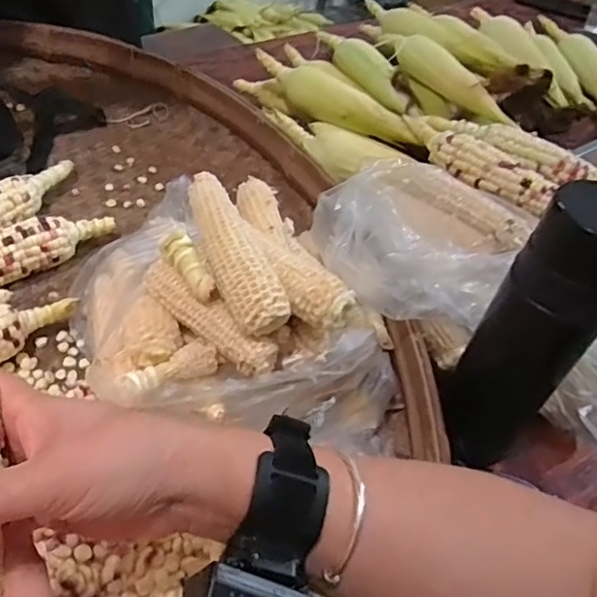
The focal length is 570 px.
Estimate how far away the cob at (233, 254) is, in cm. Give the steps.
Endpoints: (192, 176), (277, 330)
Real span ≈ 12.7 cm
Span in the image = √((277 - 192)² + (330 - 176)²) = 176 px
Distance = focal length · real span / span in the image = 570 · 12.7 / 176 = 41.1 cm
